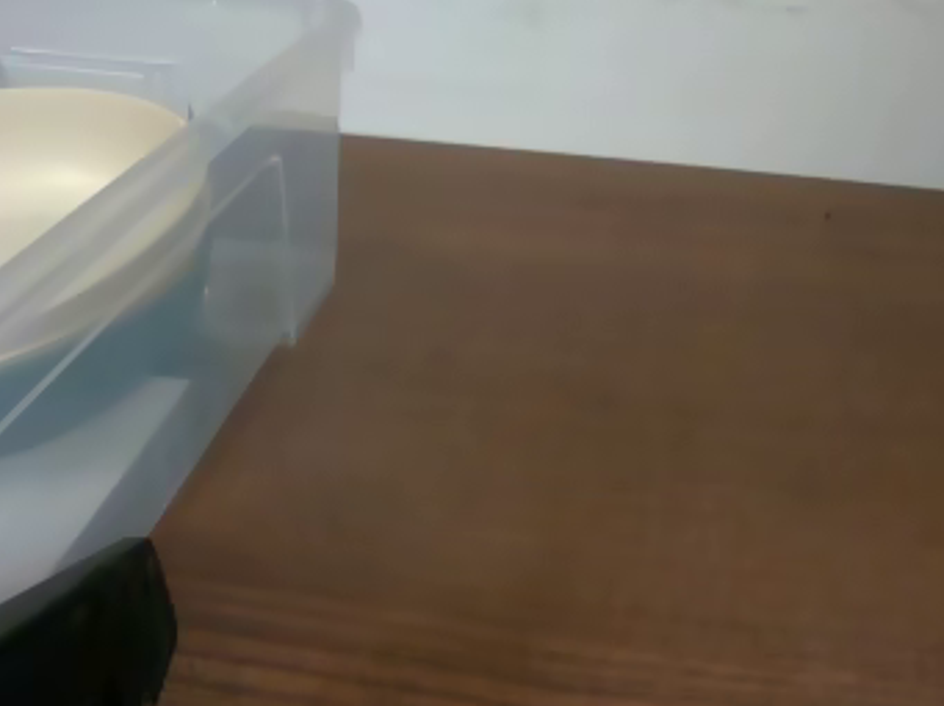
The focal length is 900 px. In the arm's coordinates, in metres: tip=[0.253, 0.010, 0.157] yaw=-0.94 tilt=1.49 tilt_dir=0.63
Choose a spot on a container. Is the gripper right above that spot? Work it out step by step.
Container: pixel (142, 289)
Spot straight below the gripper: below the picture
Gap right in the picture: about -0.136 m
Gap up in the picture: about 0.166 m
Picture right, in the arm's axes = (cos(yaw), sin(yaw)) = (cos(-0.94), sin(-0.94)) = (0.590, -0.808)
Picture up, in the arm's axes = (-sin(yaw), cos(yaw)) = (0.808, 0.590)
Move = gap right * picture right + gap up * picture up = -0.136 * (0.590, -0.808) + 0.166 * (0.808, 0.590) = (0.054, 0.208) m
New position = tip + move = (0.253, 0.010) + (0.054, 0.208) = (0.307, 0.218) m
Distance to move = sqrt(0.054^2 + 0.208^2) = 0.215 m
Lined up (within 0.02 m)? 0.215 >= 0.02, so no
